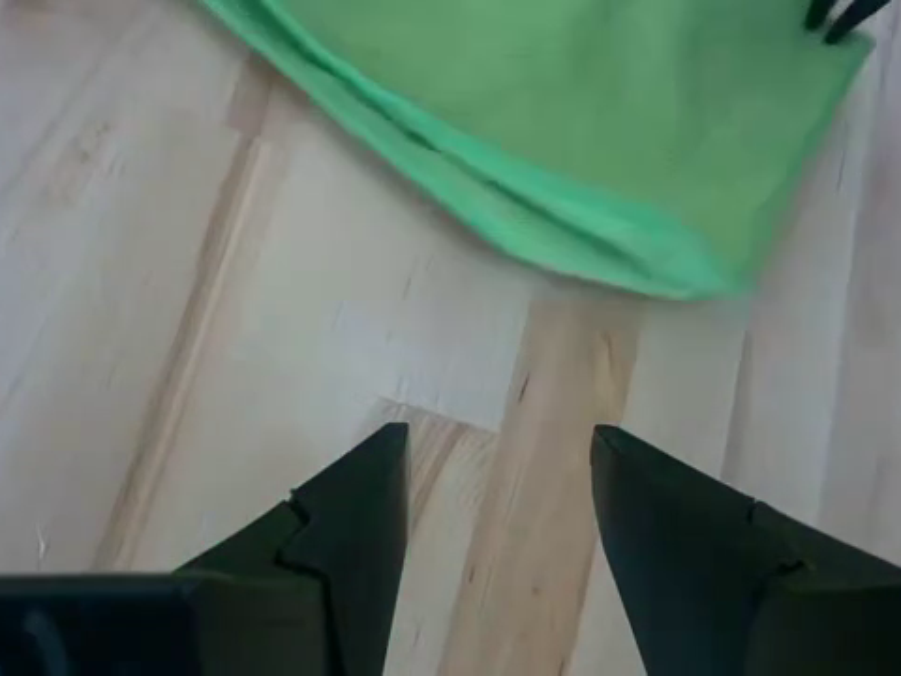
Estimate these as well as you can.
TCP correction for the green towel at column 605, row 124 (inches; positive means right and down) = +1.9, -2.2
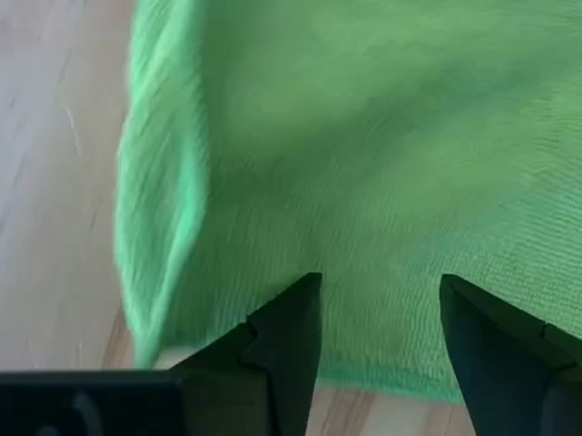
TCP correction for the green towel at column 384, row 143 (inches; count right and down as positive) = +0.1, -1.4
